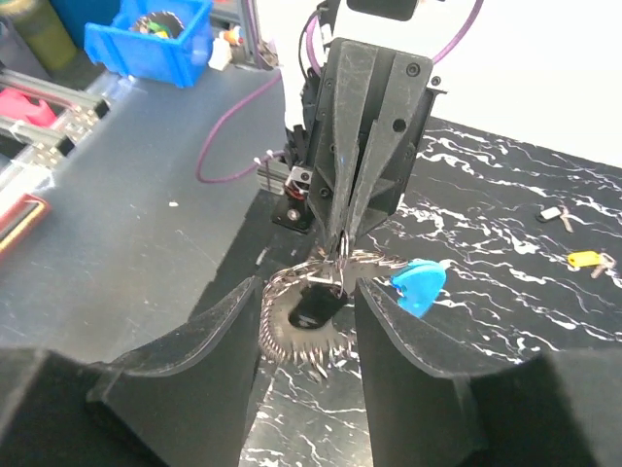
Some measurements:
> Work out how far point (120, 137) is from the camera's viewpoint. [inches]
29.2 in
> Guess how far point (328, 79) is from the lens. [inches]
9.0 in
> Estimate, in the real 3D scene, the distance from point (71, 258) to point (120, 137). [inches]
10.4 in
